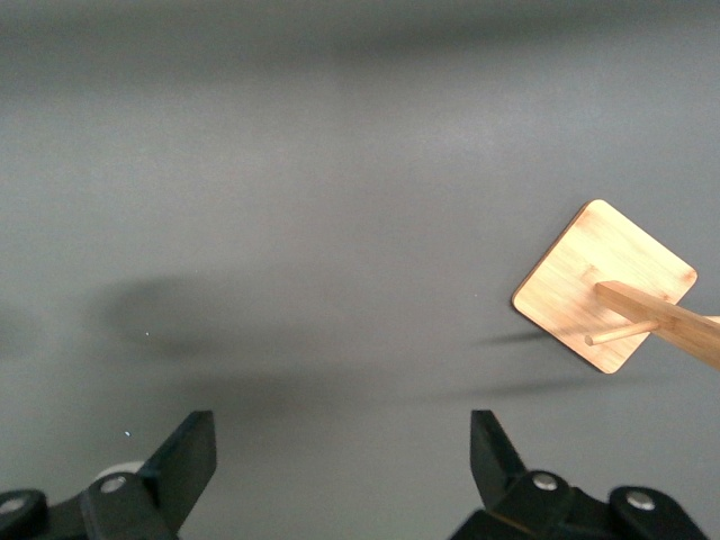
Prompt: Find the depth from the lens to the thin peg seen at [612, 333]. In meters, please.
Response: Depth: 0.375 meters.

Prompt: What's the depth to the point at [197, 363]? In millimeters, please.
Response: That's 581 millimeters.

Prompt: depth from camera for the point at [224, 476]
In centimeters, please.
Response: The camera is 60.7 centimeters from the point at [224, 476].

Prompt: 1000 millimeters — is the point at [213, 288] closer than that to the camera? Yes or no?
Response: Yes

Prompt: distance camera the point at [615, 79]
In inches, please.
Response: I'd say 19.3 inches.

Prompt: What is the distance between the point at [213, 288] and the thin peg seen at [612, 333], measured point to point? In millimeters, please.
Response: They're about 452 millimeters apart.

